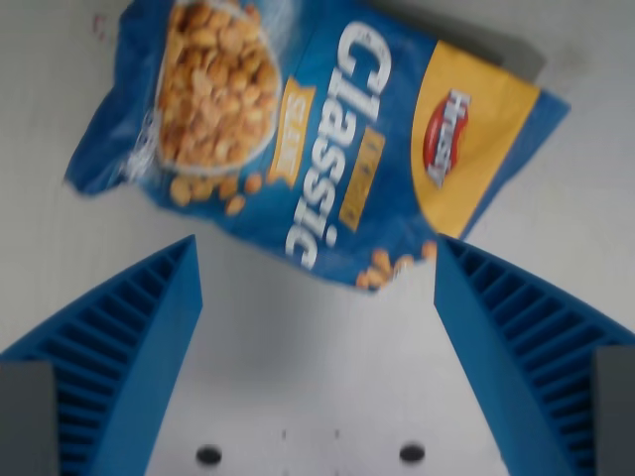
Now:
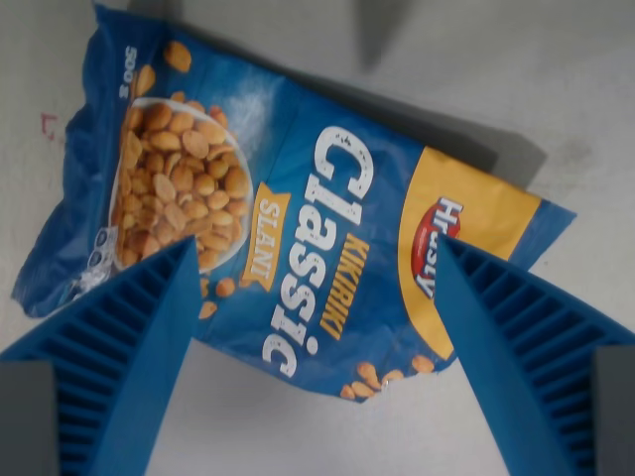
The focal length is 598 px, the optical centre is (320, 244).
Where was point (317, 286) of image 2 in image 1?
[338, 179]
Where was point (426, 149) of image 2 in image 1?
[439, 43]
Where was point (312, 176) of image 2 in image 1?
[335, 70]
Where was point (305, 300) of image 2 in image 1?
[325, 193]
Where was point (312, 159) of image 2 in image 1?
[335, 54]
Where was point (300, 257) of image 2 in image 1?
[322, 151]
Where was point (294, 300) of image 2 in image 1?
[315, 194]
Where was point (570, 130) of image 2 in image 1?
[568, 36]
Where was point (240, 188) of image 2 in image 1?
[270, 83]
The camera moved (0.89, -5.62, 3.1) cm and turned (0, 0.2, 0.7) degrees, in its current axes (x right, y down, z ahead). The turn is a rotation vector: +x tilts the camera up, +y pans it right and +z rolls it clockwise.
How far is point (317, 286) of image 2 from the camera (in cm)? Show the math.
Match in image 1: (338, 179)
Lens distortion: small
Without the rotation = (338, 179) rotated by (0, -0.2, -0.7) degrees = (335, 179)
Disparity in y = 179 - 286 = -107 px
Pixels from centre = 179 - 244 = -65 px
Depth = (focal length × move down - pixels from centre × move ahead) / disparity = (598 × (-5.62) - (-65) × 3.1) / (-107) = (-3360.76 - (-201.5)) / (-107) = -3159.26 / (-107) = 29.5 cm
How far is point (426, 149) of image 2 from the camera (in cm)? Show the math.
Match in image 1: (439, 43)
Lens distortion: small
Without the rotation = (439, 43) rotated by (0, -0.2, -0.7) degrees = (434, 42)
Disparity in y = 42 - 149 = -107 px
Pixels from centre = 42 - 244 = -202 px
Depth = (focal length × move down - pixels from centre × move ahead) / disparity = (598 × (-5.62) - (-202) × 3.1) / (-107) = (-3360.76 - (-626.2)) / (-107) = -2734.56 / (-107) = 25.6 cm
